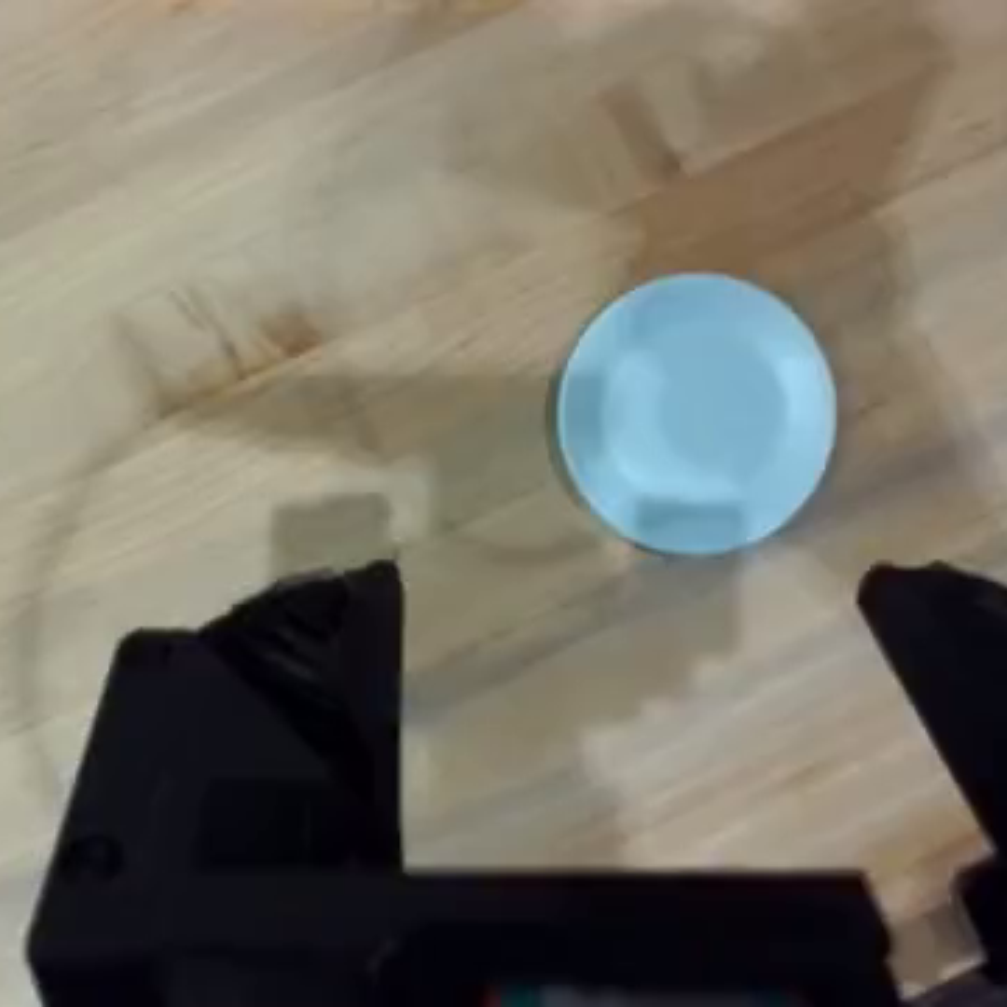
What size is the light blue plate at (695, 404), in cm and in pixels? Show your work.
True span ≈ 11.6 cm
Opposite edges: (597, 513), (796, 313)
Apparent span = √((796 - 597)² + (513 - 313)²) = 282 px
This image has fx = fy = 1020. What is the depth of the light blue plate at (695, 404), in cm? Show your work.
Distance = focal length · true span / apparent span = 1020 · 11.6 / 282 = 42.0 cm
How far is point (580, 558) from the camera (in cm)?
42.4
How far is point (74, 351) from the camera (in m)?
0.411
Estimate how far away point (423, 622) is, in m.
0.421
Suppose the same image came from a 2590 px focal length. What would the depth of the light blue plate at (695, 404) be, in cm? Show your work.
Distance = focal length · true span / apparent span = 2590 · 11.6 / 282 = 106.5 cm
